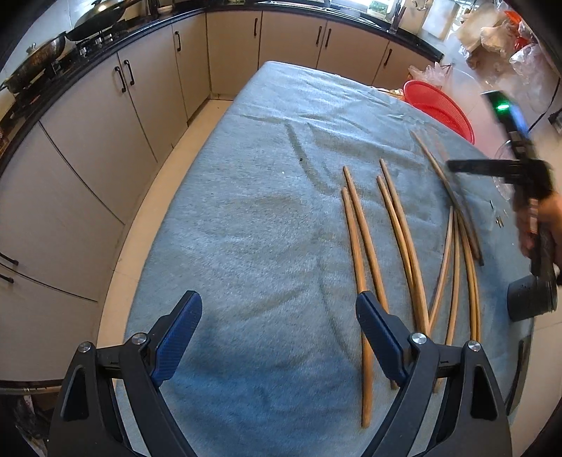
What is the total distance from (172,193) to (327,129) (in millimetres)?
970

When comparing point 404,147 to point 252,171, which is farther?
point 404,147

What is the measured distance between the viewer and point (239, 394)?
0.131 metres

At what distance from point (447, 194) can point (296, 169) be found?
23.9 cm

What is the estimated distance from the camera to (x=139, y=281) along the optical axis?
6.17 inches

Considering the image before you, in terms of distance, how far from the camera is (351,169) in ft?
0.771

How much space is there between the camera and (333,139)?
9.91 inches

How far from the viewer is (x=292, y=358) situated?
0.490 feet

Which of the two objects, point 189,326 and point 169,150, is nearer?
point 189,326

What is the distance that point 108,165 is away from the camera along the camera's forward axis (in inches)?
24.51

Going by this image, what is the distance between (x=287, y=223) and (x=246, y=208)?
40 millimetres

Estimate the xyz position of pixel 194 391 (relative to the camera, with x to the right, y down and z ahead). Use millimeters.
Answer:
(-66, 122, 127)

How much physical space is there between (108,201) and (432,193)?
3.374 feet

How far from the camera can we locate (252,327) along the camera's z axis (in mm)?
156

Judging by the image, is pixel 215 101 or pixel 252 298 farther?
pixel 215 101

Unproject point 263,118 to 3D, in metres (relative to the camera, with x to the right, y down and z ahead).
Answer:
(-0.020, -0.151, 0.253)

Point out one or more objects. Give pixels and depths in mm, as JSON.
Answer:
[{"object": "blue-towelled worktop", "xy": [245, 229], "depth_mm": 188}]

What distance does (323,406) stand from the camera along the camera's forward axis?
13.3cm
